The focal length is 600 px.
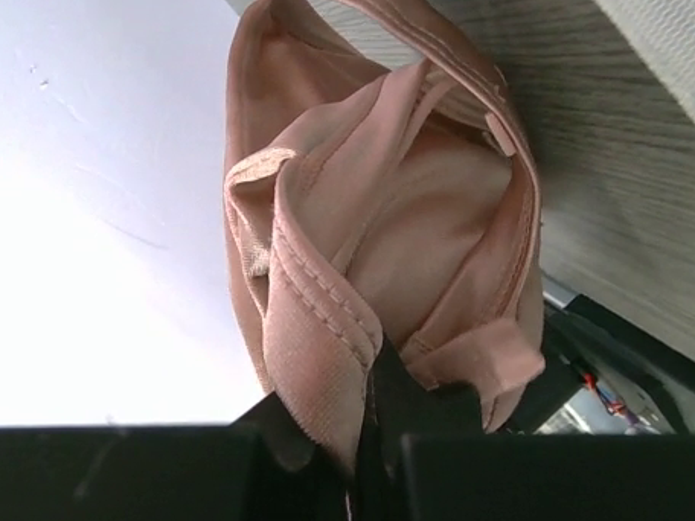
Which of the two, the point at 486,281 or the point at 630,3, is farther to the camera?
the point at 486,281

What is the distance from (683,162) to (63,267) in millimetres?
582

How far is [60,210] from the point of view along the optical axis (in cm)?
57.0

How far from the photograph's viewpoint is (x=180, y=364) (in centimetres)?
65.4

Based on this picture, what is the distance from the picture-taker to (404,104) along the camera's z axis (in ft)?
0.427

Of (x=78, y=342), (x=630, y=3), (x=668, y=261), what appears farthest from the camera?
(x=78, y=342)

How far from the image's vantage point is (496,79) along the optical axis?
0.139 metres

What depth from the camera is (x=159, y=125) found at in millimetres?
563

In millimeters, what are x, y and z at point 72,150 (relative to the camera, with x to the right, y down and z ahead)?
(-252, -101, 553)

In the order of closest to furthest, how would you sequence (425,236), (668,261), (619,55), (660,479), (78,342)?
(660,479)
(619,55)
(425,236)
(668,261)
(78,342)

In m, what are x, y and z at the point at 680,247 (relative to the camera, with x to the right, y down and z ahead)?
(0.090, -0.004, 0.158)

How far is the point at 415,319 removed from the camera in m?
0.135

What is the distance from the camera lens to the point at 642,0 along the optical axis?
8.7 centimetres

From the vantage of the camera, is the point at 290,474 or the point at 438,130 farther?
the point at 438,130

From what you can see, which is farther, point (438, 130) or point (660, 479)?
point (438, 130)

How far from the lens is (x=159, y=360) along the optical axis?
0.647 meters

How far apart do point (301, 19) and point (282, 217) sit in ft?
0.263

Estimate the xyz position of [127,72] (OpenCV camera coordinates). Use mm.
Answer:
(-197, -169, 540)

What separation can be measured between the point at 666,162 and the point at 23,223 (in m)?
0.575

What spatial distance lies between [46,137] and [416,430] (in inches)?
21.99

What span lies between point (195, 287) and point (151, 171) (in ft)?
0.419

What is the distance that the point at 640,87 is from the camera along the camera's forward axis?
0.116 m

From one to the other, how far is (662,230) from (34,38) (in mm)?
533
